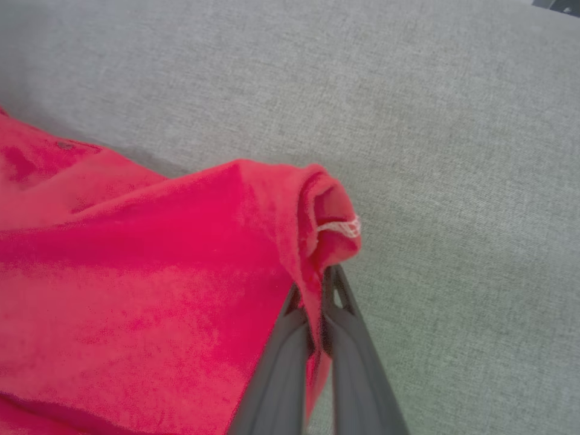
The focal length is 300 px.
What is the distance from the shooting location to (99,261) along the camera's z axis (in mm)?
154

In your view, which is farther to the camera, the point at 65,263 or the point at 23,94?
the point at 23,94

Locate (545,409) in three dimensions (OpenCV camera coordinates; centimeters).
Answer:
(12.6, 9.6, 13.3)

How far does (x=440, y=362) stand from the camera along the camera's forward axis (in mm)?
142

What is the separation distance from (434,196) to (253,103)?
0.12 meters

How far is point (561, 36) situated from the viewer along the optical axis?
0.591ft

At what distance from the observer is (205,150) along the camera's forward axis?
17.6cm

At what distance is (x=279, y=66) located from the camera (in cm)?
18.6

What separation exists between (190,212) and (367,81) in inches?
5.04

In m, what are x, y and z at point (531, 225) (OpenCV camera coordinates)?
(0.131, 0.004, 0.150)

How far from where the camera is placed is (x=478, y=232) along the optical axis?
0.495 ft

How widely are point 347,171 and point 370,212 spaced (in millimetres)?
26

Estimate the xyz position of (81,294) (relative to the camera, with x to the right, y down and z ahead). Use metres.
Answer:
(-0.102, 0.038, 0.152)

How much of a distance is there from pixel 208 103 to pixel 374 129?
10.1cm

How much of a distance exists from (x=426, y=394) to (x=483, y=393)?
0.093ft

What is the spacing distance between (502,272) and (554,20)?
18.6 centimetres

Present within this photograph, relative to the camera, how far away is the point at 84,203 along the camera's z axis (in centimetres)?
15.2

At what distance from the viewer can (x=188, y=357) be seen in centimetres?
14.3

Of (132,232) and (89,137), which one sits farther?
(89,137)

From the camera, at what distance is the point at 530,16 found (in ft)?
0.61
